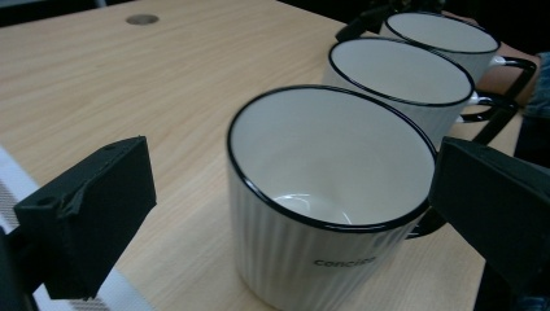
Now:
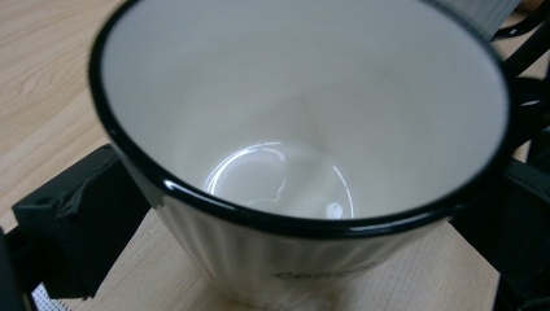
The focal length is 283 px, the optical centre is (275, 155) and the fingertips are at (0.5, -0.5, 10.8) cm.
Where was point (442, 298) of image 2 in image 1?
out of view
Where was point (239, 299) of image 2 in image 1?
[277, 305]
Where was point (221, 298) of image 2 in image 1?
[262, 305]
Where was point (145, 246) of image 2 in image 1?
[205, 266]
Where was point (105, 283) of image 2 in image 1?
[176, 290]
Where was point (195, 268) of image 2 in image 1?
[241, 283]
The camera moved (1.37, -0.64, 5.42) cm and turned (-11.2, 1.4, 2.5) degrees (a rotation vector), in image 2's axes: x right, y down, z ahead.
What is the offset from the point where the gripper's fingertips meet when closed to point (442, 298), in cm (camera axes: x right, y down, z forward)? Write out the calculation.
In image 1: out of view, so can't triangulate
Depth by eye ≈ 12.3 cm
Right of the camera ≈ 7.4 cm
Down from the camera ≈ 6.3 cm
Offset = (right, down, depth) − fingertips = (7.4, 6.3, 12.3) − (0.5, -0.5, 10.8) = (6.9, 6.8, 1.5) cm
Between the fingers? no
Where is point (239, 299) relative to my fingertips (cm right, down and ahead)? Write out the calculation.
In image 1: (277, 305)
Lens distortion: small
With the camera's turn undone = (277, 305) rotated by (11.2, -1.4, -2.5) degrees = (275, 240)
Parallax in y = 240 − 299 = -59 px
Pixels from centre = 240 − 155 = 85 px
Depth = (focal length × move down − pixels from centre × move ahead) ÷ parallax = (283 × (-0.64) − 85 × 5.42) ÷ (-59) = (-181.12 − 460.7) ÷ (-59) = -641.82 ÷ (-59) = 10.9 cm
Right of the camera = (x − centre x) × depth ÷ focal length = (239 − 275) × 10.9 ÷ 283 = -1.4 cm
Down from the camera = (y − centre y) × depth ÷ focal length = (299 − 155) × 10.9 ÷ 283 = 5.5 cm
Offset = (right, down, depth) − fingertips = (-1.4, 5.5, 10.9) − (0.5, -0.5, 10.8) = (-1.9, 6.0, 0.1) cm
Between the fingers? no
